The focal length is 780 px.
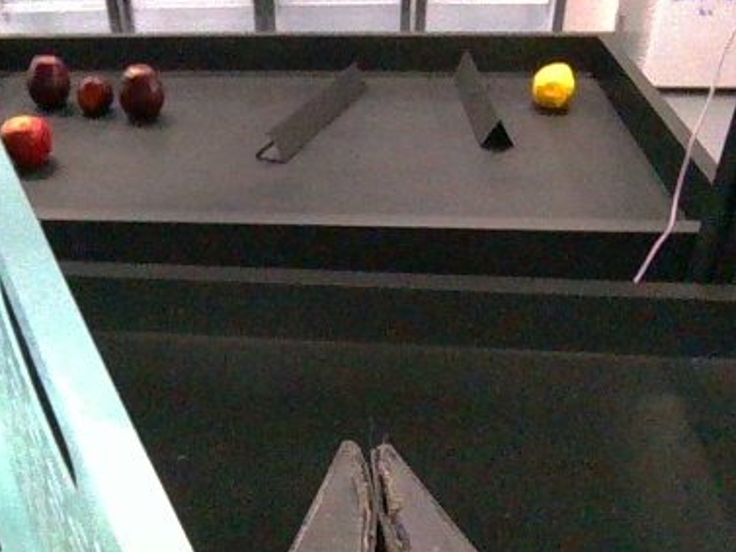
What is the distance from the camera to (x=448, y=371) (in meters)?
0.763

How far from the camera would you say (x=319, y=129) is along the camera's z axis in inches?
48.98

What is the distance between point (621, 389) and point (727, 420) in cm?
9.2

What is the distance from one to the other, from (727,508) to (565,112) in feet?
2.733

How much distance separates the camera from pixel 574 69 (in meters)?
1.500

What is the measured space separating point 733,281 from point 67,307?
0.706m

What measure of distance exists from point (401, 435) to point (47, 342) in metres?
0.481

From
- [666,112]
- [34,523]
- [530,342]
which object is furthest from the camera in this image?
[666,112]

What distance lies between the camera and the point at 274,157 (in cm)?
114.8

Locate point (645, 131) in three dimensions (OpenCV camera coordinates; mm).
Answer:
(411, -215, 1203)

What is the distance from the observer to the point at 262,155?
3.778 feet

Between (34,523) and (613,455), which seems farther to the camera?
(613,455)

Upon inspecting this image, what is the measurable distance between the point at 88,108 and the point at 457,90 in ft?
2.118

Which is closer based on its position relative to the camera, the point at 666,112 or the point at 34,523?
the point at 34,523

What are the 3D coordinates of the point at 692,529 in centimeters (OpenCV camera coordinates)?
(24.8, 19.6, 61.2)

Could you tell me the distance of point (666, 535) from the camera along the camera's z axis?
0.605 metres

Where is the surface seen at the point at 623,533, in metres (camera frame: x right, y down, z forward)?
(0.195, 0.198, 0.605)

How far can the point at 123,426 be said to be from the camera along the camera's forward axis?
221 mm

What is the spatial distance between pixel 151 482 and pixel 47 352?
2.29 inches

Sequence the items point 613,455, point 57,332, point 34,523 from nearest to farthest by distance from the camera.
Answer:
point 57,332 < point 34,523 < point 613,455

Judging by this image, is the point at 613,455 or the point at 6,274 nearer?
the point at 6,274

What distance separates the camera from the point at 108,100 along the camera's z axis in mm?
1297

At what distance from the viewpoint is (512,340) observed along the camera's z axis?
787 mm
